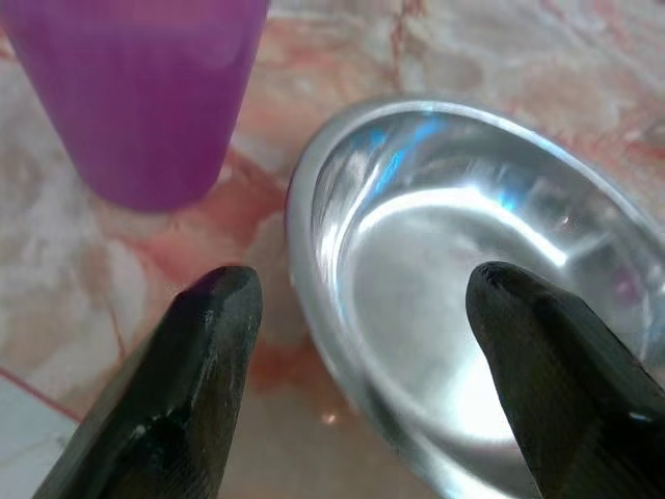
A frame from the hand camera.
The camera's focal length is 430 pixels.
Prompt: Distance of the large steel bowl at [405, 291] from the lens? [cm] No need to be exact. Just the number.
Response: 17

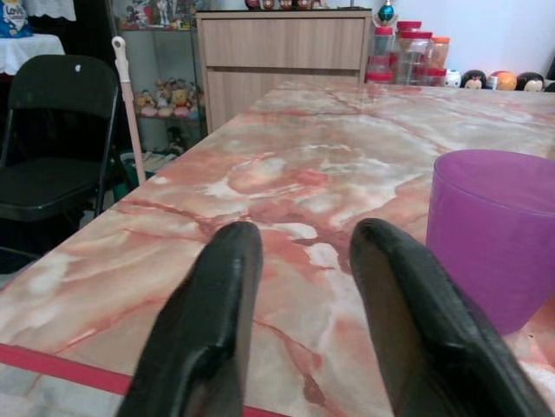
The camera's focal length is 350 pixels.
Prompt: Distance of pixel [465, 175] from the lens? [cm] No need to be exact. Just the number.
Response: 18

